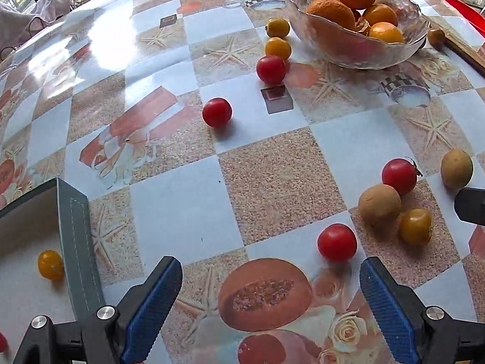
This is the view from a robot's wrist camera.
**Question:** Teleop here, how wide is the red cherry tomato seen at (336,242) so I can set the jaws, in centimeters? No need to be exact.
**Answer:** 2

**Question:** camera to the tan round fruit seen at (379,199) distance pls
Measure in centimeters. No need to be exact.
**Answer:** 14

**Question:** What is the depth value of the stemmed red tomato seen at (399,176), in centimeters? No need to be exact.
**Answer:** 14

